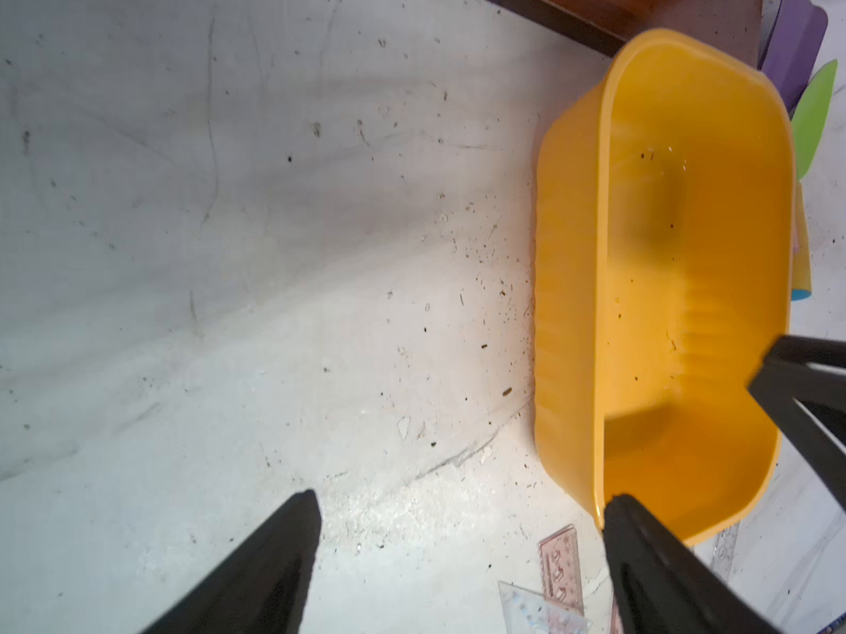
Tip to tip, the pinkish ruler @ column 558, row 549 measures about 5 centimetres.
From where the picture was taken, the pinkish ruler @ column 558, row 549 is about 24 centimetres away.
